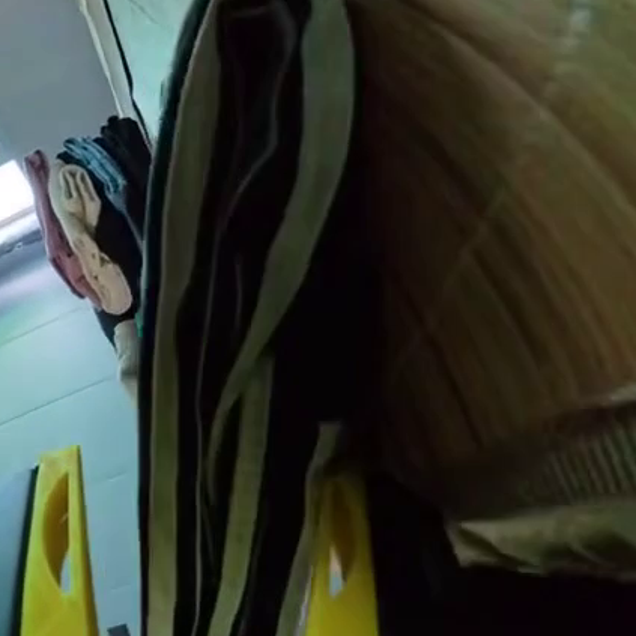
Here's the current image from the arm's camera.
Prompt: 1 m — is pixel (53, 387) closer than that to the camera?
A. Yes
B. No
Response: B. No

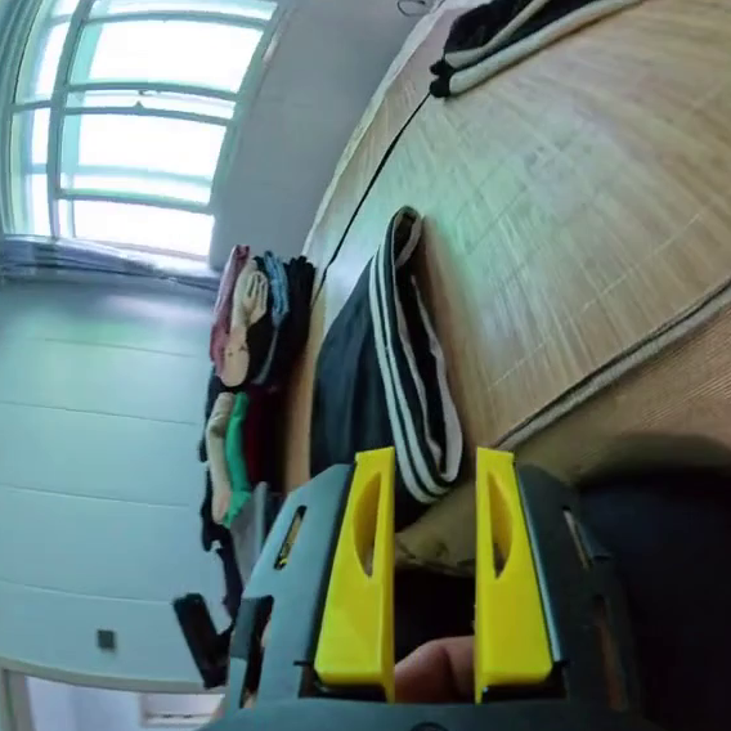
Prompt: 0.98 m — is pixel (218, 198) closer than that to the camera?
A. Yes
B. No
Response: B. No

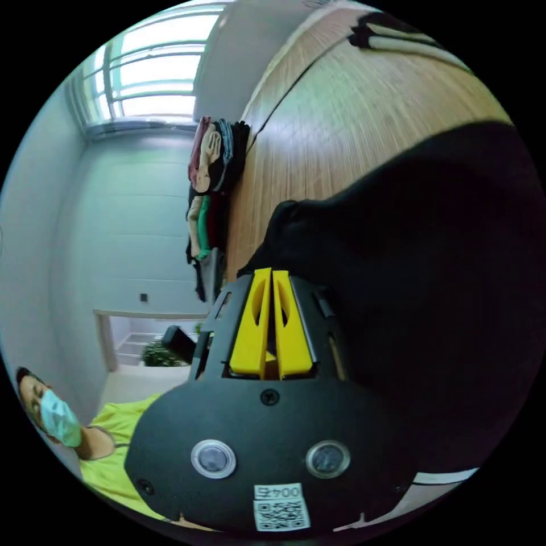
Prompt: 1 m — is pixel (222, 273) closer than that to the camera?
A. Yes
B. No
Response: A. Yes

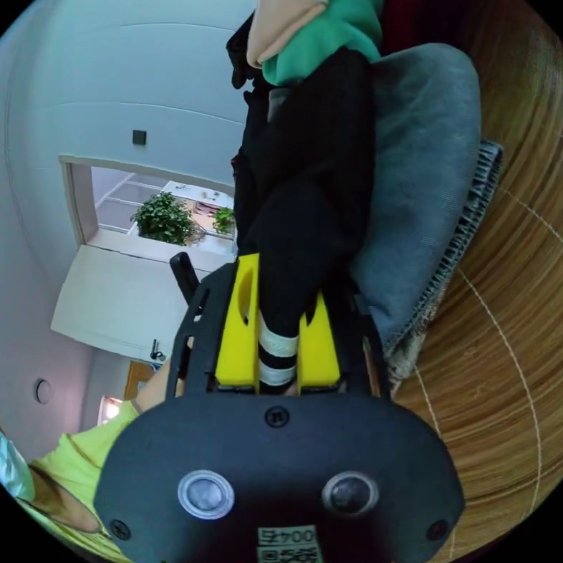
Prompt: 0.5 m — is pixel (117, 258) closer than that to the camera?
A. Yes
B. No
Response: B. No

